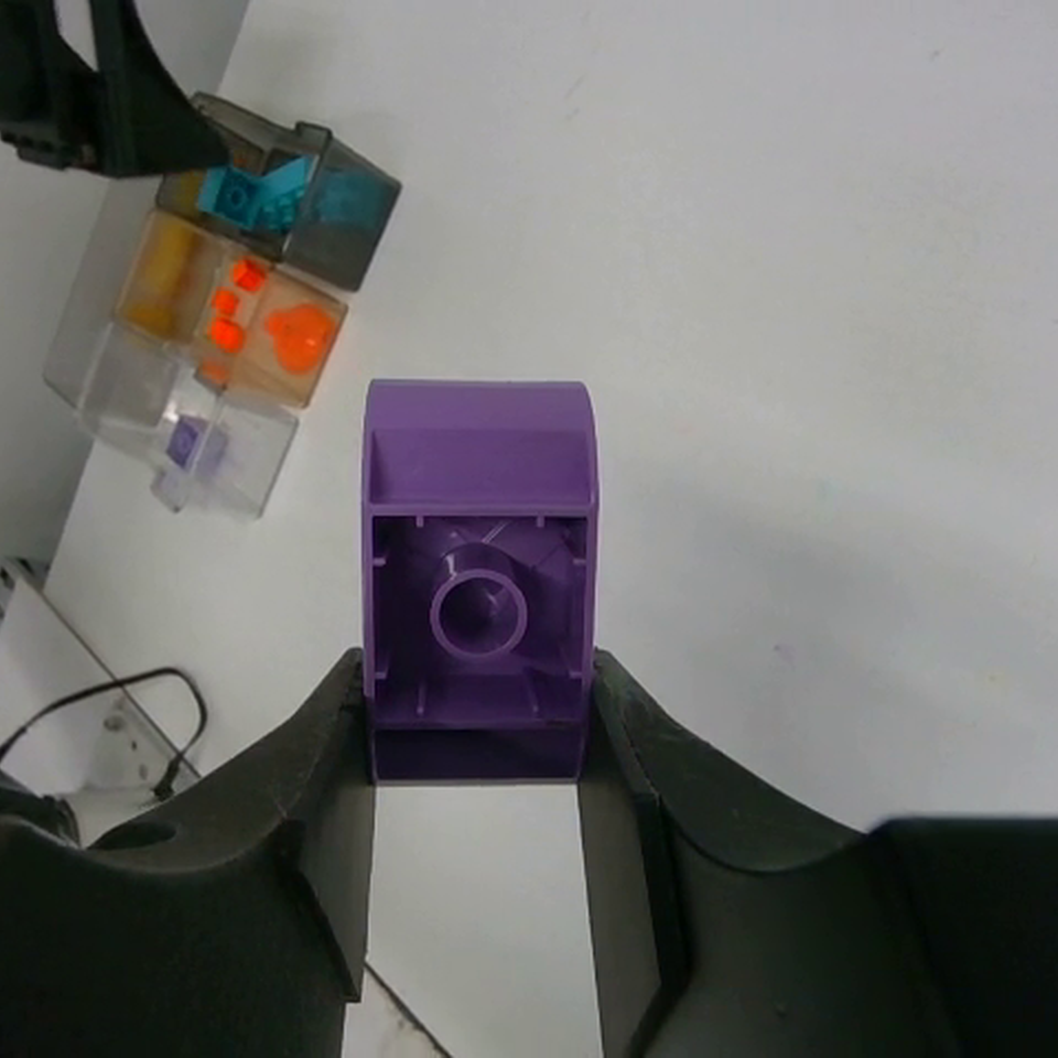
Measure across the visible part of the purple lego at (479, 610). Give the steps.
True span: about 5.8 cm
Edges: (479, 384), (479, 779)
Apparent span = 779 - 384 = 395 px
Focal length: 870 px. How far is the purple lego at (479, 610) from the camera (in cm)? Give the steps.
Distance from the camera = focal length * true span / apparent span = 870 * 5.8 / 395 = 12.8 cm
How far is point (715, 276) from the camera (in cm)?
40.0
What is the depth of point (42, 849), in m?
0.039
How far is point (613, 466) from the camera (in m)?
0.420
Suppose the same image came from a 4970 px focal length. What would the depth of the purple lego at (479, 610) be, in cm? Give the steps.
Distance from the camera = focal length * true span / apparent span = 4970 * 5.8 / 395 = 73.0 cm
